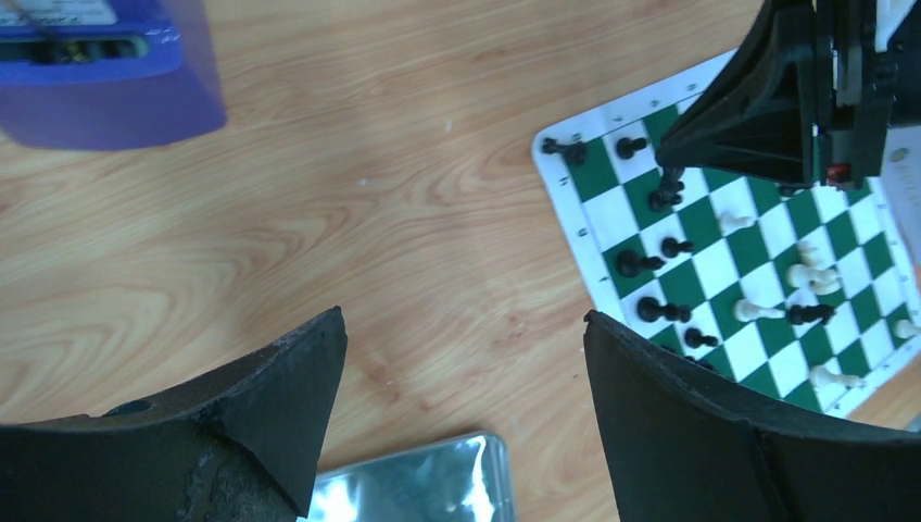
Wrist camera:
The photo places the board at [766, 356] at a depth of 15.1 inches.
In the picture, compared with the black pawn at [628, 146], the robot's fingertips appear lower.
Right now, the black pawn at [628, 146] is 9.2 inches from the gripper tips.
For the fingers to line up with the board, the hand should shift 9.7 inches to the right.
